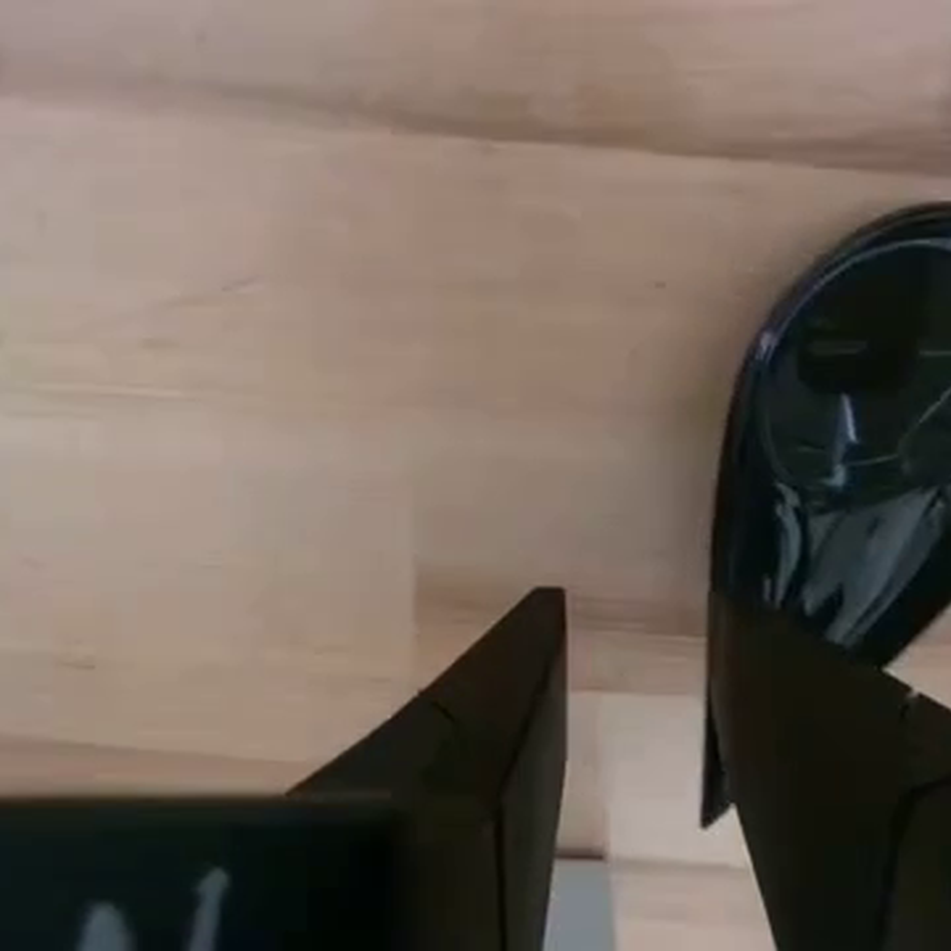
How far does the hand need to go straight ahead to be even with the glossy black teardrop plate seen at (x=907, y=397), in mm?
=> Approx. 12 mm.
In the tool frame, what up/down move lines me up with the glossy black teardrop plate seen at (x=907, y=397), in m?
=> You'd move 0.028 m up.
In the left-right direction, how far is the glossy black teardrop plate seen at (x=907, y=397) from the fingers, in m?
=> Just about 0.034 m right.
